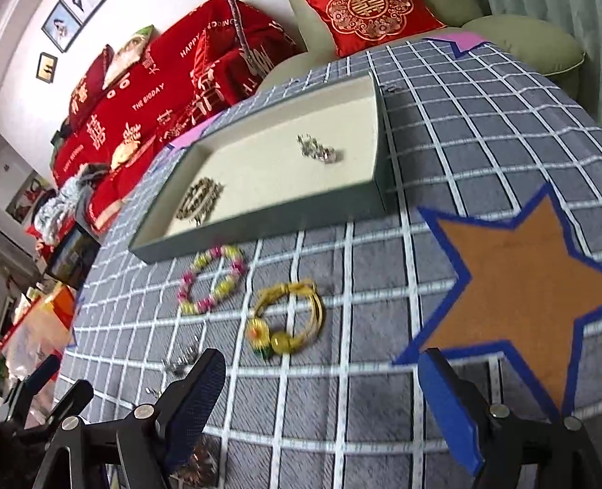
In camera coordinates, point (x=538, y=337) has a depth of 4.0 in.
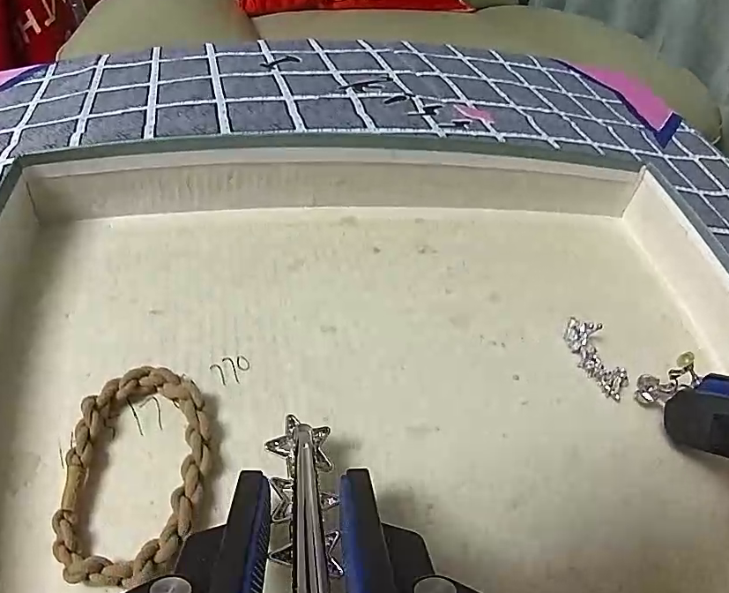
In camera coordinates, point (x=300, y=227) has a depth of 8.4 in.
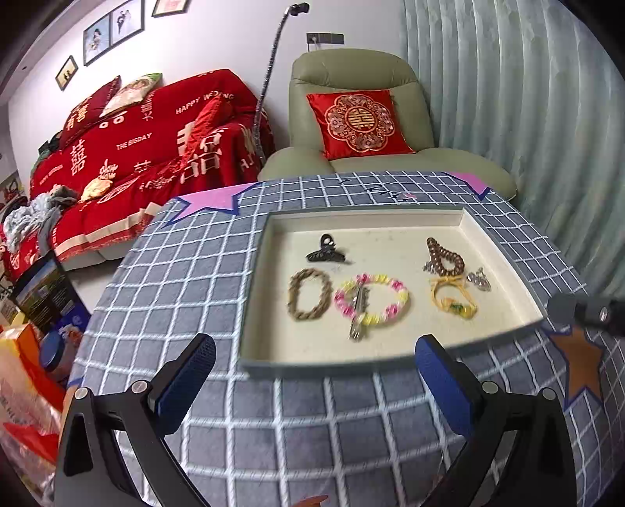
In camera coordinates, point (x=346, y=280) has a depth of 10.0 in.
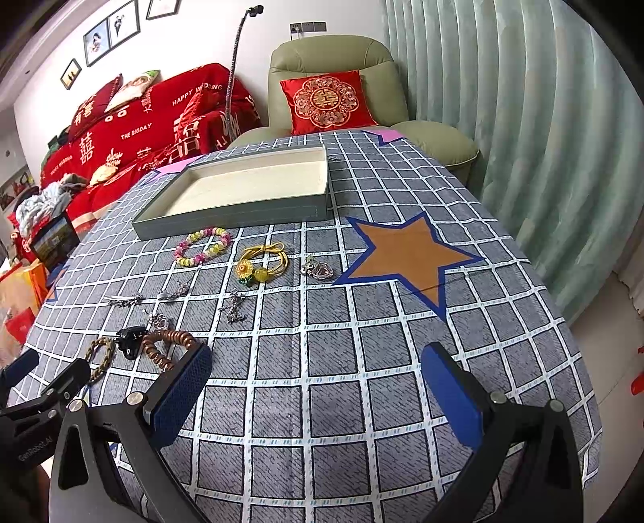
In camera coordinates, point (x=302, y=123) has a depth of 39.3 in.
